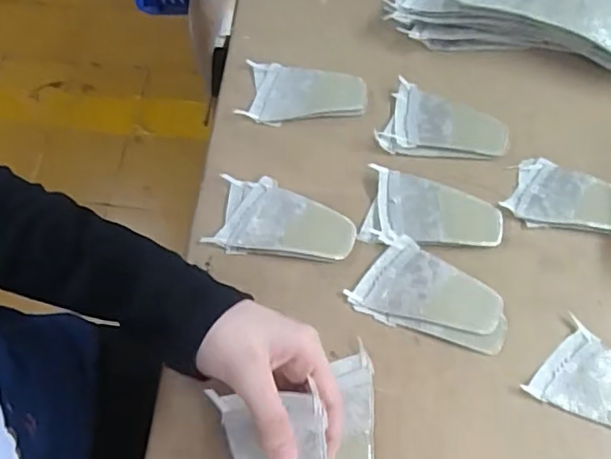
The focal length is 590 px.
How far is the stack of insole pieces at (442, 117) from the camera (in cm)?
48.8
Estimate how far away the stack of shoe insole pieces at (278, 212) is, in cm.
45.4
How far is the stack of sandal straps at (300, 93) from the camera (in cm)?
50.6
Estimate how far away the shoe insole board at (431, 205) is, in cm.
44.9
